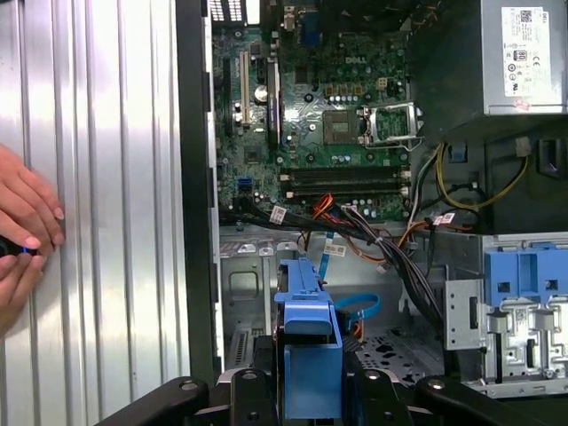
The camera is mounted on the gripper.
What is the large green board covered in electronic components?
A computer motherboard

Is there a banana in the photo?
No

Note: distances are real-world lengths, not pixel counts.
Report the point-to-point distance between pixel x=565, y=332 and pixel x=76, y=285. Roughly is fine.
526 millimetres

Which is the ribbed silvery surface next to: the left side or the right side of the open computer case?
The ribbed silvery surface is next to the left side of the open computer case.

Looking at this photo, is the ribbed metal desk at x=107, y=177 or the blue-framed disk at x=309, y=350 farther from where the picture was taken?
the ribbed metal desk

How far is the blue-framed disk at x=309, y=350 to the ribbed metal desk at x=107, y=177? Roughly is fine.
401 millimetres

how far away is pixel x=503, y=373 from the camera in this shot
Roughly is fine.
306 millimetres

